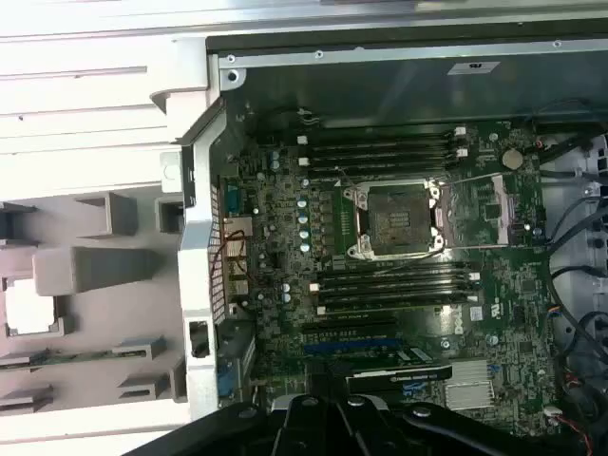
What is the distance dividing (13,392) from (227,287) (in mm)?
231

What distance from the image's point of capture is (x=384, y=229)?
358 millimetres

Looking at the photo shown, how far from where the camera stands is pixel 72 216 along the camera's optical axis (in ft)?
1.197

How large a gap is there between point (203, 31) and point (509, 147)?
1.075 feet

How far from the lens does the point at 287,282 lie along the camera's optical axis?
0.357 meters

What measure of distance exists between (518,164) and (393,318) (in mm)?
191

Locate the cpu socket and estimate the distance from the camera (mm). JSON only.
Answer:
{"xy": [396, 218], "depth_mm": 359}

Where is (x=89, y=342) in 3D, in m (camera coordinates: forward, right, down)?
(0.361, -0.206, 0.106)

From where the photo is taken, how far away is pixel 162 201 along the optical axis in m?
0.334

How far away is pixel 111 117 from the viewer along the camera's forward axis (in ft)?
1.233

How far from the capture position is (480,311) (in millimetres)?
361

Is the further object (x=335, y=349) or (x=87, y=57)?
(x=87, y=57)

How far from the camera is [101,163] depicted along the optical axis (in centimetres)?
37.4

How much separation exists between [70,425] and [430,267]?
1.254ft

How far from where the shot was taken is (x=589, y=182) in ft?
1.245

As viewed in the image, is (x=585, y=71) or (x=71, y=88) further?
(x=71, y=88)

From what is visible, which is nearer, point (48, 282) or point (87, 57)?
point (48, 282)

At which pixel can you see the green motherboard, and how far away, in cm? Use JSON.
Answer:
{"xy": [285, 248], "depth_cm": 35.9}

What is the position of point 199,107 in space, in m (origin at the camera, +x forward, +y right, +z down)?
(0.212, -0.058, -0.071)

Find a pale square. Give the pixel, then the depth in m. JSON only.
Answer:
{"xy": [30, 312], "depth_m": 0.346}
